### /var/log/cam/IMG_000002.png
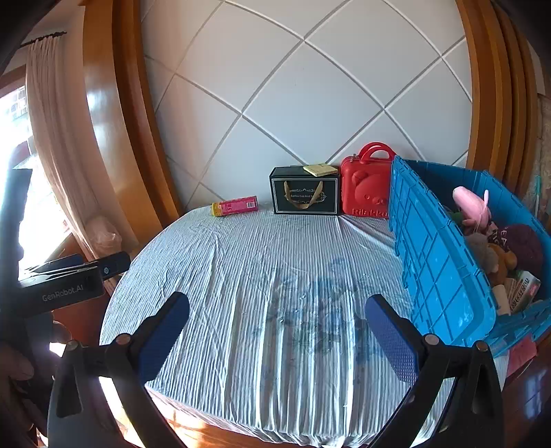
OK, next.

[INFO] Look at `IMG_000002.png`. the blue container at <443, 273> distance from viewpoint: 0.26 meters
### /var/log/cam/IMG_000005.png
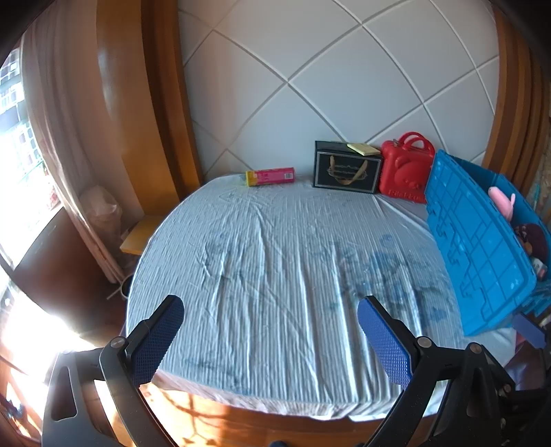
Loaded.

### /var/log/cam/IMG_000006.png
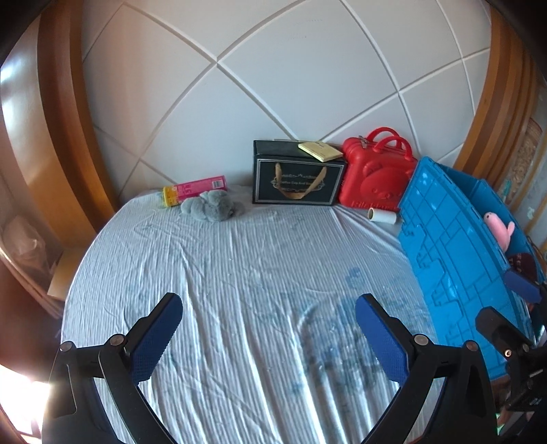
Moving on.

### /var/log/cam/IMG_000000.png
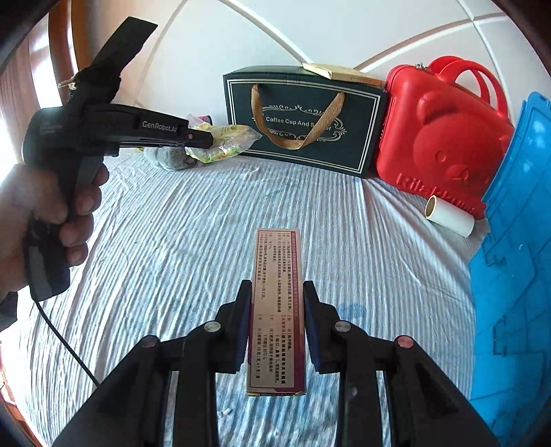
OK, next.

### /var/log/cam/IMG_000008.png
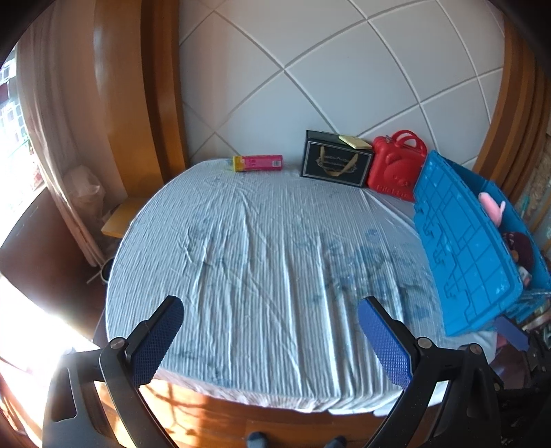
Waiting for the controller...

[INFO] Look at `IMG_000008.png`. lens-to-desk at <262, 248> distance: 0.62 meters
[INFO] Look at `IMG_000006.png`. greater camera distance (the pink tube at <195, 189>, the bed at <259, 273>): the pink tube
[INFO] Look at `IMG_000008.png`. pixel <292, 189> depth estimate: 0.83 meters
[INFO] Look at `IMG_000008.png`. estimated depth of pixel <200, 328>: 0.44 meters
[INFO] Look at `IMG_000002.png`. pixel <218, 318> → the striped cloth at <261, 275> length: 0.19 meters
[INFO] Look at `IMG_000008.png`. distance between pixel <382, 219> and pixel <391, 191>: 0.18 meters
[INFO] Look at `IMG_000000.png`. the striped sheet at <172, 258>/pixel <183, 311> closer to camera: pixel <183, 311>
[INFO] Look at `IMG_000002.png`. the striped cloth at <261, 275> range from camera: 0.66 meters
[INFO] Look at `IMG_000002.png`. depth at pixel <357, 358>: 0.40 meters
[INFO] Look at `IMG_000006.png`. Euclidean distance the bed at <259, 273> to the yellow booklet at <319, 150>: 0.40 meters
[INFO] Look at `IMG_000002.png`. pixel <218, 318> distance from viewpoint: 0.55 meters
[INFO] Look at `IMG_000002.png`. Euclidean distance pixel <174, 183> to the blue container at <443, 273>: 1.24 meters
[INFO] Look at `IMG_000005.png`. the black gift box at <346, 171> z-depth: 0.82 meters
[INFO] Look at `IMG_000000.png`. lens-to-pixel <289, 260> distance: 0.12 meters
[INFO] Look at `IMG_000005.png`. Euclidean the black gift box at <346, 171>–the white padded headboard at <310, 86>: 0.40 meters
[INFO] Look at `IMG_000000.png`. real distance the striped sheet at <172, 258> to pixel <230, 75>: 0.33 meters
